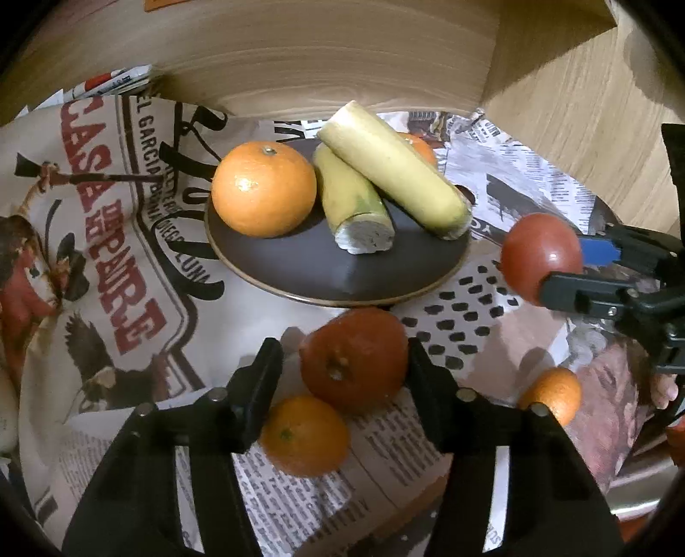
Input: Can you tell how much farther the camera is from the dark plate at (343, 274) than from the surface at (216, 397)? Tell me briefly.
Output: Around 8 centimeters, I think.
Input: Can you tell how much farther the camera is from the surface at (358, 256) than from the surface at (287, 390)? Tell me briefly.
Output: Around 5 centimeters, I think.
Input: Can you tell how much farther the camera is from the surface at (228, 278) than from the surface at (274, 387)? Tell me briefly.
Output: Around 6 centimeters, I think.
Input: The surface at (320, 285) is further than the surface at (426, 391) by how much? Answer in a sentence.
Output: That's about 6 centimeters.
